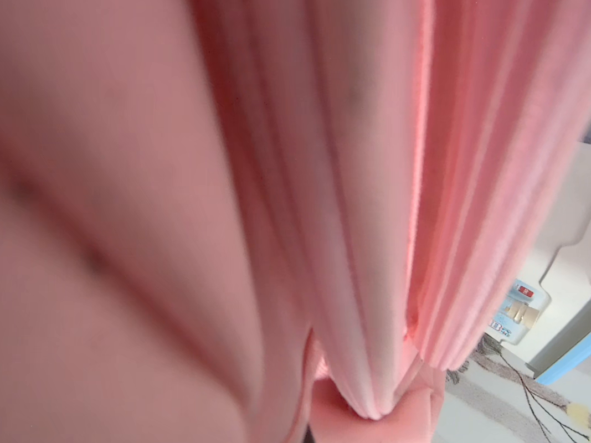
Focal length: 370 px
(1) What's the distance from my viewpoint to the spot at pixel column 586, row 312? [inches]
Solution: The spot at pixel column 586, row 312 sits about 18 inches away.
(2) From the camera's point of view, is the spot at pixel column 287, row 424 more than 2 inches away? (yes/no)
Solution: Yes.
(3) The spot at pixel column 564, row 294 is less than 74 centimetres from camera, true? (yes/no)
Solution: Yes.
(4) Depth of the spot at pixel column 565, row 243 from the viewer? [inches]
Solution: Roughly 19 inches from the viewpoint.
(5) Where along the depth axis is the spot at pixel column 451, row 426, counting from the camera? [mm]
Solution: 822 millimetres.
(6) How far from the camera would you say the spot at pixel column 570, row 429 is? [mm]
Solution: Its depth is about 787 millimetres.
